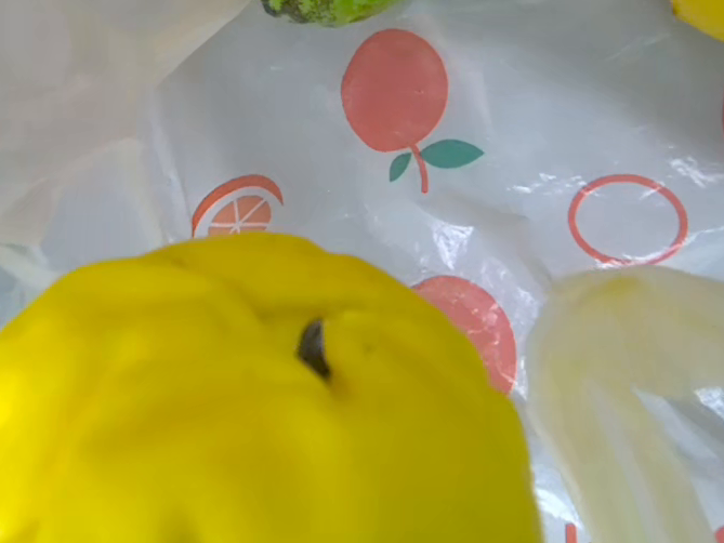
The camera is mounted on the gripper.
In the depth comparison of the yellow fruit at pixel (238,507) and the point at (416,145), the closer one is the yellow fruit at pixel (238,507).
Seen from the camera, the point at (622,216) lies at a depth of 262 millimeters.
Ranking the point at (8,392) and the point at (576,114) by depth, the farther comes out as the point at (576,114).
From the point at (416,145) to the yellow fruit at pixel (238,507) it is 228 millimeters.
